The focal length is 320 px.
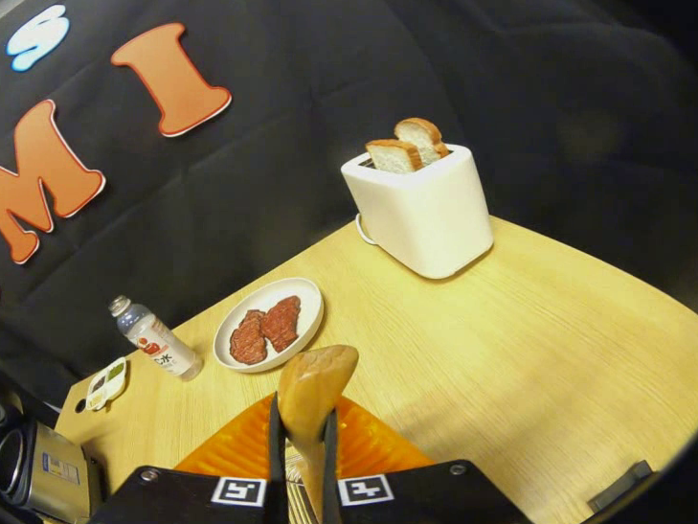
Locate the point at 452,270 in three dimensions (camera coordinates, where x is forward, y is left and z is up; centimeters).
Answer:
(36.8, -13.1, -1.2)

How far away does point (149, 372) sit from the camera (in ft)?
1.622

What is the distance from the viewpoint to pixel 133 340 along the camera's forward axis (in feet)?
1.224

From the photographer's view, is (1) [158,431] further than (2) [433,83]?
No

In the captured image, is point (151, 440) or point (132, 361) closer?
point (151, 440)

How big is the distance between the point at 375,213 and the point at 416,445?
32.3 centimetres

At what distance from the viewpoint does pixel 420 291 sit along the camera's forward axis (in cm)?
39.6

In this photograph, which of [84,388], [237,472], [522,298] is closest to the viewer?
[237,472]

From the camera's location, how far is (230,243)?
634mm

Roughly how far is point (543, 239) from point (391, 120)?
46.3cm

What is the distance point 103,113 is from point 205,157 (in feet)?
0.870

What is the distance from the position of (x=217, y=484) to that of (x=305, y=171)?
64.2cm

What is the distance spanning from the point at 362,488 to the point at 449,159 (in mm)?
324

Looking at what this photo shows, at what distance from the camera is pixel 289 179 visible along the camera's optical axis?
0.621m

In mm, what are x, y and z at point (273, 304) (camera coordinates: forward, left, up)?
(508, 129, -83)

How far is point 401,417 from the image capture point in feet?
0.833

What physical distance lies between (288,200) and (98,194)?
1.410 feet

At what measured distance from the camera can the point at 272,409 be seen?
113 mm

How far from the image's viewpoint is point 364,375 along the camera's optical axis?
0.321m

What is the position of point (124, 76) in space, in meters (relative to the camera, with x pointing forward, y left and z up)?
(0.377, 0.433, 0.442)

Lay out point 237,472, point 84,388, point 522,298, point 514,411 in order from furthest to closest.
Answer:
point 84,388, point 522,298, point 514,411, point 237,472

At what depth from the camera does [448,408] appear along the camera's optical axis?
9.52 inches

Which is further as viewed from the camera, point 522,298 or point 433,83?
point 433,83
